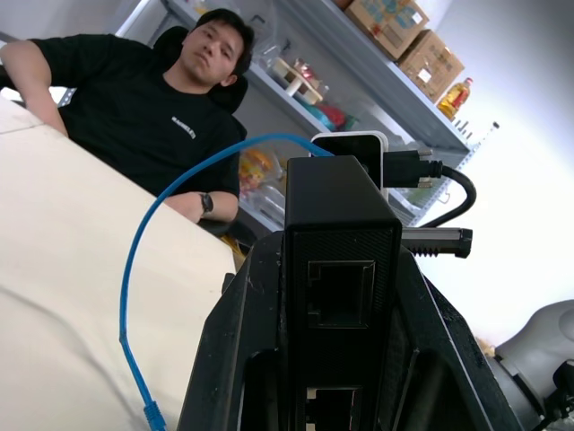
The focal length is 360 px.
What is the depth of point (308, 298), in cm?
6.7
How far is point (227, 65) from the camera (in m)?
1.00
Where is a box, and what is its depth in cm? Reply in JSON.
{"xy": [429, 63], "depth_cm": 141.0}
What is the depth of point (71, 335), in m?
0.26
